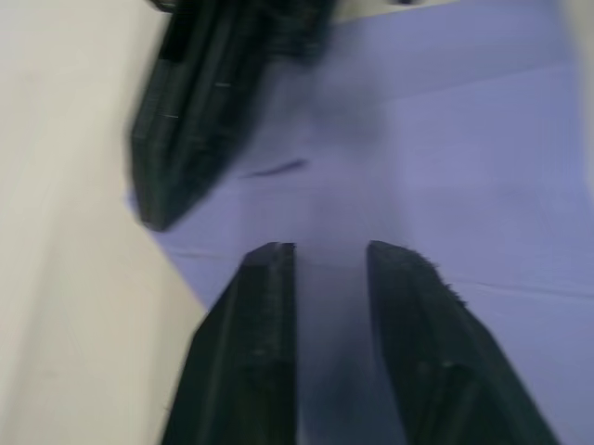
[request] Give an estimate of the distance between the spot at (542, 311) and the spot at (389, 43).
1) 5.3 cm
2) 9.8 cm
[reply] 2) 9.8 cm
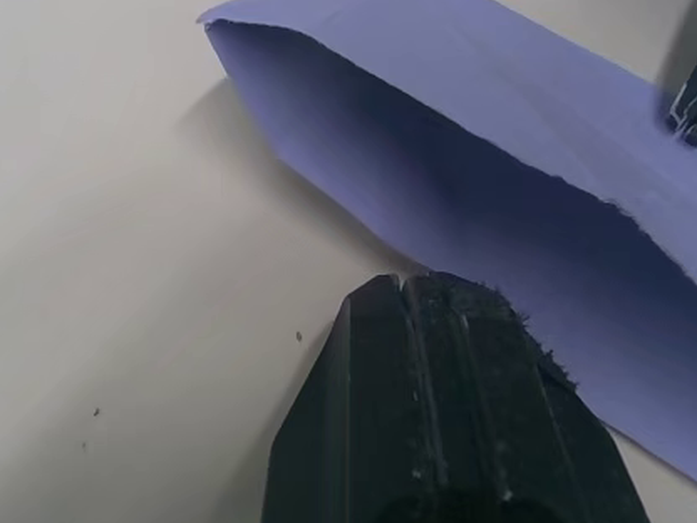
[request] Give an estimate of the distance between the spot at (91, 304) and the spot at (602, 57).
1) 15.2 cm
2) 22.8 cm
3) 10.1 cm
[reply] 3) 10.1 cm
